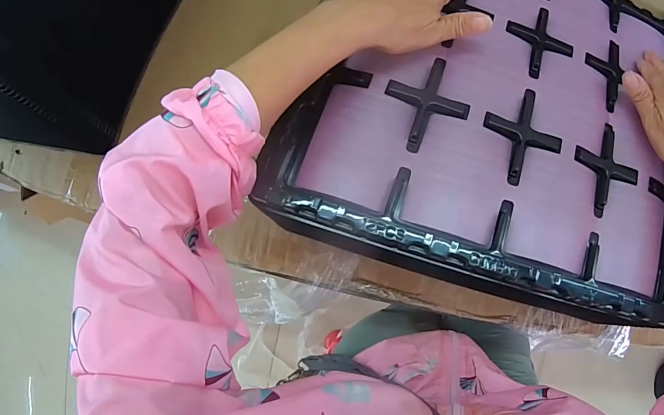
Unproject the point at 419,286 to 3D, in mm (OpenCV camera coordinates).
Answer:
(86, 79, 389)

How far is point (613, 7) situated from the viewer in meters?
0.309

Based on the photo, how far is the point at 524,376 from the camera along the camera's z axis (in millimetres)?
496

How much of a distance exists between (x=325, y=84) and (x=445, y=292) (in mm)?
232

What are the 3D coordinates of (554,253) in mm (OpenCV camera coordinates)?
(166, 35, 268)

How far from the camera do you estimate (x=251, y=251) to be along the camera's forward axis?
41.8 centimetres

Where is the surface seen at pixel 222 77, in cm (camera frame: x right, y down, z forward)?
(-7.3, -8.2, 24.3)

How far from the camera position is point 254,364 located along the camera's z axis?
1095mm

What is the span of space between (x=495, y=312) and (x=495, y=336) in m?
0.178

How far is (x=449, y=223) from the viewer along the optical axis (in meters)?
0.279

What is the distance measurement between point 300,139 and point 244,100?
71 mm

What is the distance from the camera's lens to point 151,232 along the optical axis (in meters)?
0.211

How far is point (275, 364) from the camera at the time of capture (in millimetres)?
1106

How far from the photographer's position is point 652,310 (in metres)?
0.240

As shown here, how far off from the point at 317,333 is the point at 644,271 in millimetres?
952

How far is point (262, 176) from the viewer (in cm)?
29.0
